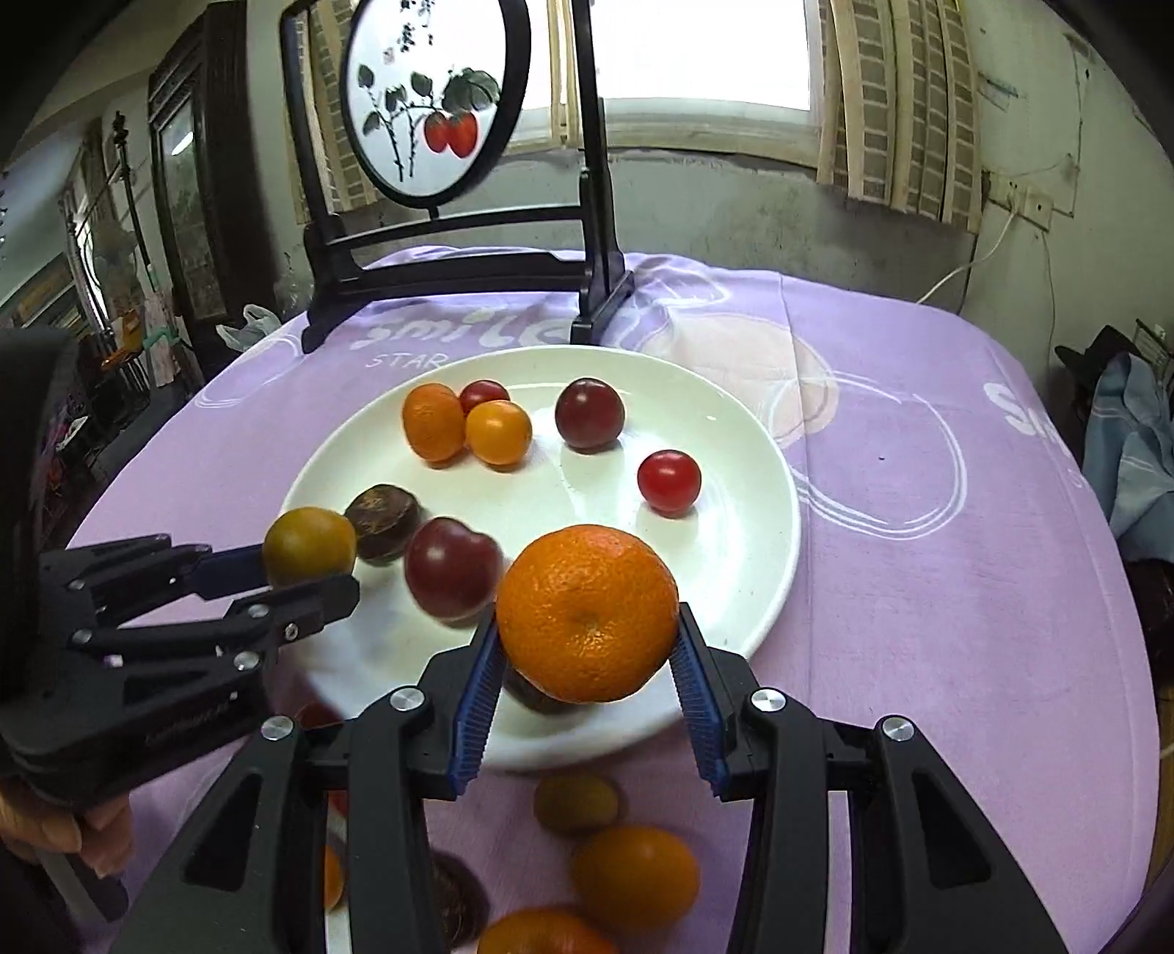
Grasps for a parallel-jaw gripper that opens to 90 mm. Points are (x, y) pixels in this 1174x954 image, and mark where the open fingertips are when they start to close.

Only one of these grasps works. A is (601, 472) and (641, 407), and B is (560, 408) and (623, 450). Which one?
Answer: B

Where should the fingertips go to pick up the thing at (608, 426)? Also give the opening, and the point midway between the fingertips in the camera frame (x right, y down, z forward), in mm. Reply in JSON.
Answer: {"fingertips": [[546, 412], [641, 445]], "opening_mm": 64, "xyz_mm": [1, -41, 253]}

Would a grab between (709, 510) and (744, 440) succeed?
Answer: No

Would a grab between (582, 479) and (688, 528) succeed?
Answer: No

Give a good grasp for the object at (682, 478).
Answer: [[622, 518], [701, 463]]

